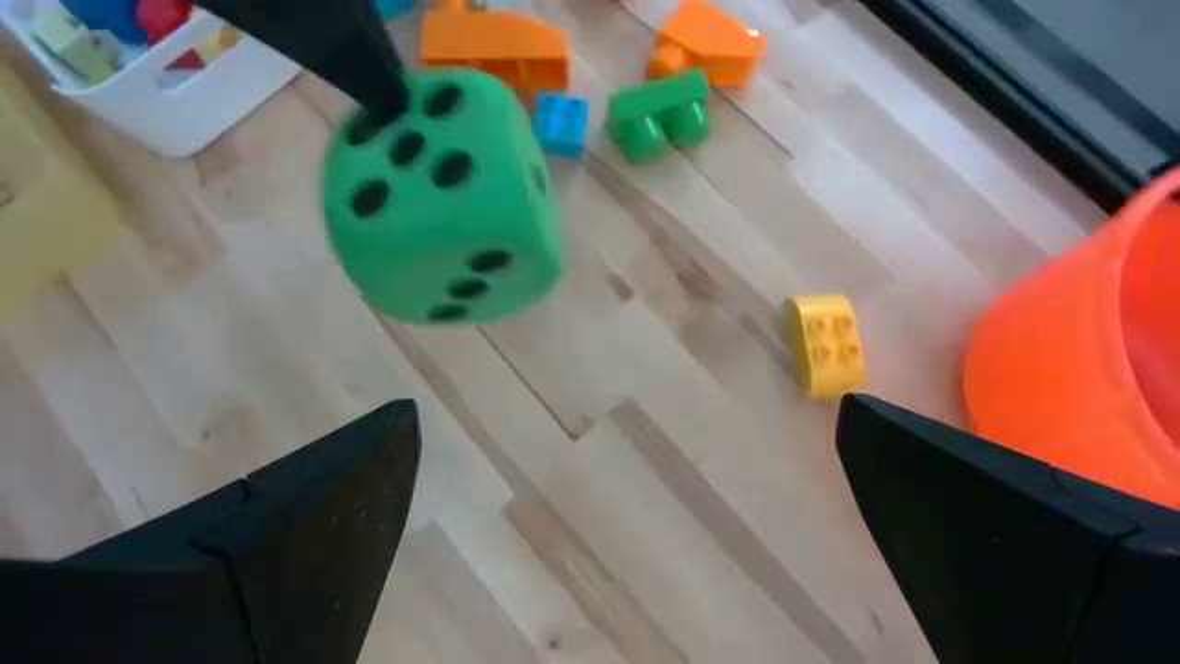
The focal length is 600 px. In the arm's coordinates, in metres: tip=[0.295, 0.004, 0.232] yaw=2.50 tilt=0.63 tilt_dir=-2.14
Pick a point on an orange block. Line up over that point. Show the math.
Orange block: pixel (707, 43)
Going straight down, the gripper lands at: (629, 474)
Offset right in the image ≈ 0.055 m
Offset up in the image ≈ 0.267 m
Image right, in the arm's axes = (cos(yaw), sin(yaw)) = (cos(2.50), sin(2.50)) = (-0.801, 0.598)
Image up, in the arm's axes = (-sin(yaw), cos(yaw)) = (-0.598, -0.801)
Move = offset right × image right + offset up × image up = 0.055 × (-0.801, 0.598) + 0.267 × (-0.598, -0.801) = (-0.204, -0.181) m
Goal = tip + move = (0.295, 0.004) + (-0.204, -0.181) = (0.091, -0.177) m
Distance to move = √((-0.204)² + (-0.181)²) = 0.273 m
Lined up before the move (within 0.02 m)? 0.273 ≥ 0.02, so no
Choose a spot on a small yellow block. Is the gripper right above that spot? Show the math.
Small yellow block: pixel (821, 316)
Going straight down, the gripper lands at: (629, 474)
Offset right in the image ≈ 0.113 m
Offset up in the image ≈ 0.088 m
Image right, in the arm's axes = (cos(yaw), sin(yaw)) = (cos(2.50), sin(2.50)) = (-0.801, 0.598)
Image up, in the arm's axes = (-sin(yaw), cos(yaw)) = (-0.598, -0.801)
Move = offset right × image right + offset up × image up = 0.113 × (-0.801, 0.598) + 0.088 × (-0.598, -0.801) = (-0.143, -0.003) m
Goal = tip + move = (0.295, 0.004) + (-0.143, -0.003) = (0.152, 0.001) m
Distance to move = √((-0.143)² + (-0.003)²) = 0.143 m
Lined up (within 0.02 m)? 0.143 ≥ 0.02, so no
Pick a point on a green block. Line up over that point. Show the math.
Green block: pixel (657, 113)
Going straight down, the gripper lands at: (629, 474)
Offset right in the image ≈ 0.021 m
Offset up in the image ≈ 0.217 m
Image right, in the arm's axes = (cos(yaw), sin(yaw)) = (cos(2.50), sin(2.50)) = (-0.801, 0.598)
Image up, in the arm's axes = (-sin(yaw), cos(yaw)) = (-0.598, -0.801)
Move = offset right × image right + offset up × image up = 0.021 × (-0.801, 0.598) + 0.217 × (-0.598, -0.801) = (-0.147, -0.161) m
Goal = tip + move = (0.295, 0.004) + (-0.147, -0.161) = (0.148, -0.157) m
Distance to move = √((-0.147)² + (-0.161)²) = 0.218 m
Lined up before the move (within 0.02 m)? 0.218 ≥ 0.02, so no
